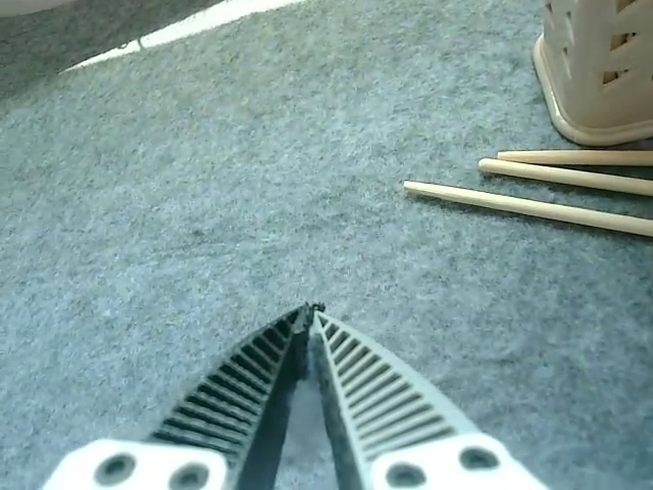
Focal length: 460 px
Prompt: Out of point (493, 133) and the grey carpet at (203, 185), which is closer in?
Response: point (493, 133)

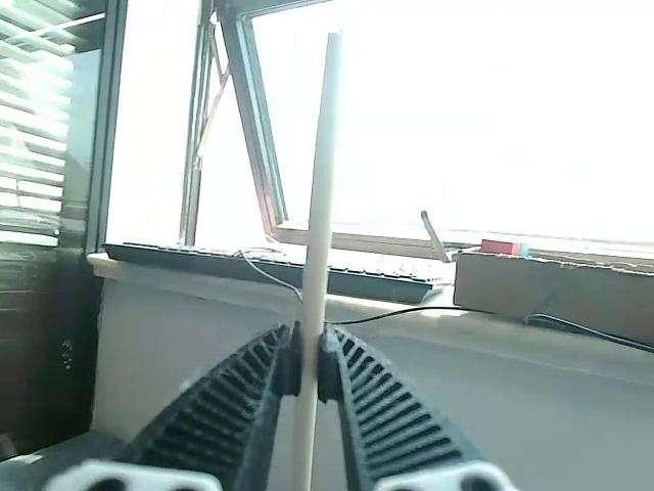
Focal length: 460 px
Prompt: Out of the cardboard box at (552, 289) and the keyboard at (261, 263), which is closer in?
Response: the cardboard box

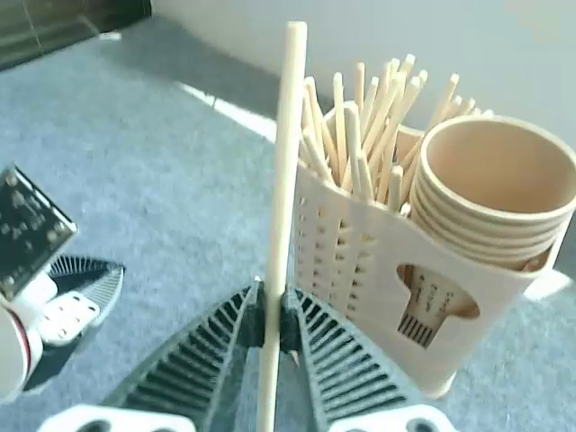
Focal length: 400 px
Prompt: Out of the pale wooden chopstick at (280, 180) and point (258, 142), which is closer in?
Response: the pale wooden chopstick at (280, 180)

